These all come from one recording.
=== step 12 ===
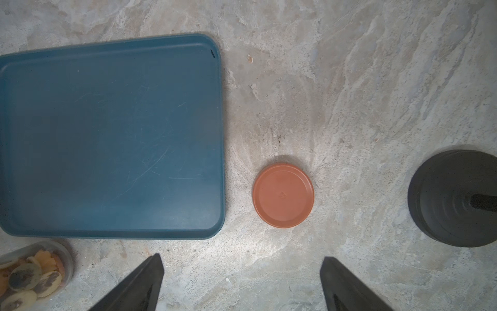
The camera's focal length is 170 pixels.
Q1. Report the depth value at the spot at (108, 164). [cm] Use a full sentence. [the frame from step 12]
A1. From the lens, the spot at (108, 164) is about 26.9cm away.

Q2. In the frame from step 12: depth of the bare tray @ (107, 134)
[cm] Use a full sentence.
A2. Along the camera's viewing axis, the bare tray @ (107, 134) is 26.8cm out.

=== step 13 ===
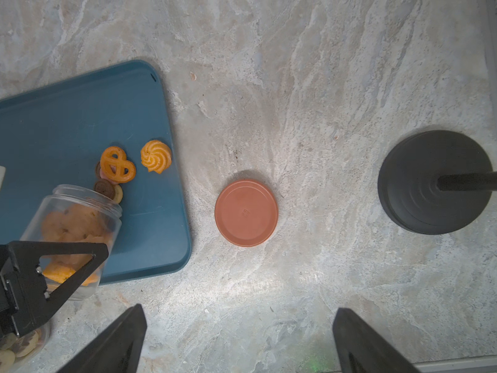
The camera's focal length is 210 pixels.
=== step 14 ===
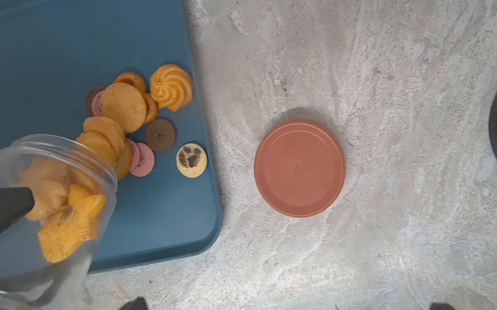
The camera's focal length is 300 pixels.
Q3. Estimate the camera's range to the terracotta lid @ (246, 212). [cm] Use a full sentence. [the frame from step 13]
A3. Looking through the camera, the terracotta lid @ (246, 212) is about 26.7cm away.

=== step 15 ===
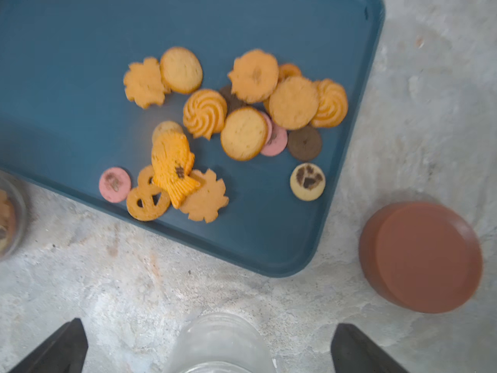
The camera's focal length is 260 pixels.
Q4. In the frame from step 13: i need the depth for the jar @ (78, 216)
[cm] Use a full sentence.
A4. The jar @ (78, 216) sits 22.8cm from the camera.

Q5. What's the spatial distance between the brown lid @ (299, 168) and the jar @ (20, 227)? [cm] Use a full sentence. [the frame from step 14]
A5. The vector from the brown lid @ (299, 168) to the jar @ (20, 227) has a length of 19.9cm.

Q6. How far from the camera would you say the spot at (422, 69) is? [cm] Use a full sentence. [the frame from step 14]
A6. By my estimate, the spot at (422, 69) is 25.0cm from the camera.

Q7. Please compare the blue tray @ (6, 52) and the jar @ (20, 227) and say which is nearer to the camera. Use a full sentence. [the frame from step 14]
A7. Between the blue tray @ (6, 52) and the jar @ (20, 227), the one more in the foreground is the jar.

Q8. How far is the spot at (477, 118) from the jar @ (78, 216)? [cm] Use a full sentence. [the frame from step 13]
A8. The distance of the spot at (477, 118) from the jar @ (78, 216) is about 47.5cm.

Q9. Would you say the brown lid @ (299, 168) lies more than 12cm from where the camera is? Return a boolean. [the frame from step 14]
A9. True

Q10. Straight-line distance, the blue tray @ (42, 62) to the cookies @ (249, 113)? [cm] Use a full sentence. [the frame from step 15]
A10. A string stretched from the blue tray @ (42, 62) to the cookies @ (249, 113) would measure 22.1cm.

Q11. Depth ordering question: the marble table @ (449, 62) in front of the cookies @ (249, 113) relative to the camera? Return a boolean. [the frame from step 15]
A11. False

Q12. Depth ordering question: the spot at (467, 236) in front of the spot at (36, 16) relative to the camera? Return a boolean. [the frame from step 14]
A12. True

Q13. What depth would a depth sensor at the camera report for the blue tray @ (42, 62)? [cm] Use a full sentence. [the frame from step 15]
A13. The z-distance from the camera to the blue tray @ (42, 62) is 23.6cm.

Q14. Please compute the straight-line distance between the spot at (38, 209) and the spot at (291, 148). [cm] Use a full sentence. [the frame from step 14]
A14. The distance from the spot at (38, 209) to the spot at (291, 148) is 18.7cm.

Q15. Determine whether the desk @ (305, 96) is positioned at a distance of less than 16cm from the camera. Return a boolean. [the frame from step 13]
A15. False

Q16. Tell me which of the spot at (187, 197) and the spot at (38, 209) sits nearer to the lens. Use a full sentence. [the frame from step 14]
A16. Depth-wise, of the spot at (187, 197) and the spot at (38, 209), the nearer is the spot at (38, 209).

